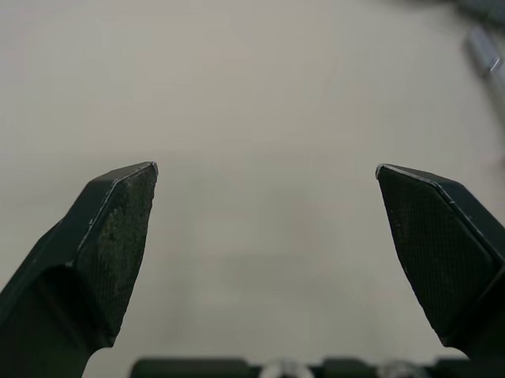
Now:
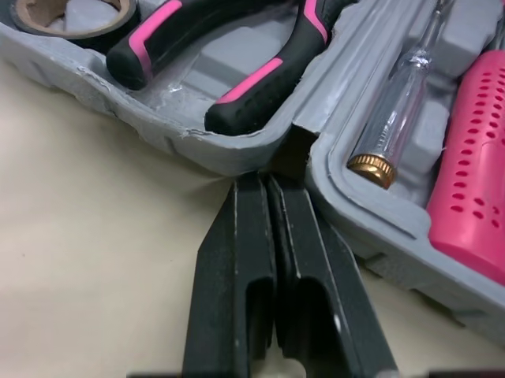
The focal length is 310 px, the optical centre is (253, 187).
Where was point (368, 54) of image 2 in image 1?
out of view
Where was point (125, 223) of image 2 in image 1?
[389, 22]
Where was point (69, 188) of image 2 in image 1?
[366, 11]
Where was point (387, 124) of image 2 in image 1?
out of view
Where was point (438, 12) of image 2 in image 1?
out of view
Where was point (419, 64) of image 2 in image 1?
out of view
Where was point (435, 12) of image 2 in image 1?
out of view
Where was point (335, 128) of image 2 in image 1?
out of view
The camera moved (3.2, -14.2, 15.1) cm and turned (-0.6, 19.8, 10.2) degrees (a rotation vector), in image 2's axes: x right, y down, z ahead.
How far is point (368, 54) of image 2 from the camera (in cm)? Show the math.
Match in image 1: out of view, so can't triangulate
Depth ≈ 10.2 cm
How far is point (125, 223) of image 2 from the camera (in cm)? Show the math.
Match in image 1: (389, 22)
Lens distortion: small
Without the rotation = (389, 22) rotated by (0.6, -19.8, -10.2) degrees = (246, 18)
Parallax in y = 18 - 223 = -205 px
Pixels from centre = 18 - 187 = -169 px
Depth = (focal length * move down - pixels from centre * move ahead) / parallax = (310 * (-14.2) - (-169) * 15.1) / (-205) = (-4402 - (-2551.9)) / (-205) = -1850.1 / (-205) = 9.0 cm
